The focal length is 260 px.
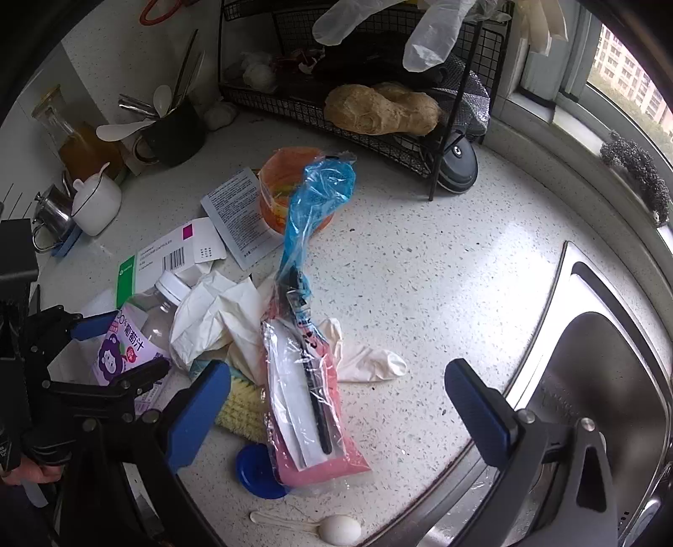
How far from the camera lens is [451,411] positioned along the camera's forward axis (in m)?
0.155

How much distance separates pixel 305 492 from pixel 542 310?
0.243 meters

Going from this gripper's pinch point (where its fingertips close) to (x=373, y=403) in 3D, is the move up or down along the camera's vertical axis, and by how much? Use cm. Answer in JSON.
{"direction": "down", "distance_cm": 4.4}

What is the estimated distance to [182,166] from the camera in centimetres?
29.9

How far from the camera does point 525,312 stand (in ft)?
0.576

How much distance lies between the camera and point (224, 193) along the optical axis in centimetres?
23.1

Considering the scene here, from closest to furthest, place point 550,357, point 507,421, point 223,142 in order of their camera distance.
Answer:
point 507,421
point 550,357
point 223,142

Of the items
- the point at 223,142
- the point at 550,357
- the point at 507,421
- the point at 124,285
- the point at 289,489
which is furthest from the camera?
the point at 223,142

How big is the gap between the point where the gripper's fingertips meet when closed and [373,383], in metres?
0.056

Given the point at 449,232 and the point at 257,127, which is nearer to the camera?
the point at 449,232

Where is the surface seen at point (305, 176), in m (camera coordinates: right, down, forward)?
(-0.021, -0.070, 0.149)

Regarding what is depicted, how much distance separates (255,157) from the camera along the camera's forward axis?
0.280 metres

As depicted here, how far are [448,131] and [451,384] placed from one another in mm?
177

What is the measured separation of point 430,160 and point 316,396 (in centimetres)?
21.1

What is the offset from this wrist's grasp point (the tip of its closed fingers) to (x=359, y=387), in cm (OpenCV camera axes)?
(1.4, 3.3, 4.1)

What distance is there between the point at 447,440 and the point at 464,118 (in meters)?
0.249

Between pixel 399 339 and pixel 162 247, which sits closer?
pixel 399 339

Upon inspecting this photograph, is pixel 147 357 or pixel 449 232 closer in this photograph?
pixel 147 357

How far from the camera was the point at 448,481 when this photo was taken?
133 millimetres

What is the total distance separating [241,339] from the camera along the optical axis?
0.148 m

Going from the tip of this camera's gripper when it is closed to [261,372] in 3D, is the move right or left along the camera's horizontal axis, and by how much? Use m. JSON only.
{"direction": "left", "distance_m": 0.048}

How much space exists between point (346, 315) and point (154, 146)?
1.189 ft

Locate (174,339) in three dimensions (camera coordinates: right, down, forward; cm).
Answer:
(-11.3, 3.6, 14.8)

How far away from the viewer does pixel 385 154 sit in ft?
0.745

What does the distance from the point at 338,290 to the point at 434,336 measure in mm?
82

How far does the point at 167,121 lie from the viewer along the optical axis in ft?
0.768

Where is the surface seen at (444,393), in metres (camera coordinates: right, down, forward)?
(0.076, 0.076, 0.161)
